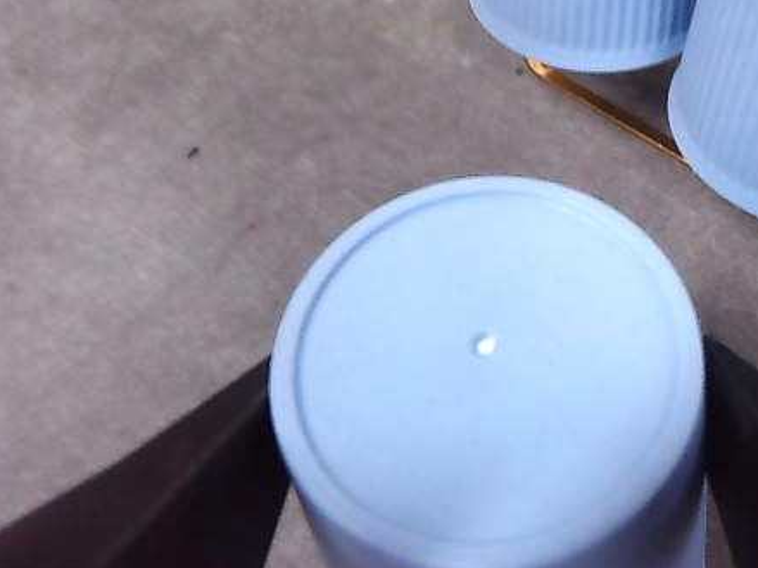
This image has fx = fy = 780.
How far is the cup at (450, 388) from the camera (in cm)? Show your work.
Physical size ≈ 5.3 cm
Edge pixels: (268, 388), (703, 388)
Size in pixels = 703 - 268 = 435 px
Depth = focal length × physical size / size in pixels = 780 × 5.3 / 435 = 9.5 cm
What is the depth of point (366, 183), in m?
0.27
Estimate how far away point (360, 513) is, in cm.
8.6
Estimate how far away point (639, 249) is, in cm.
10.4
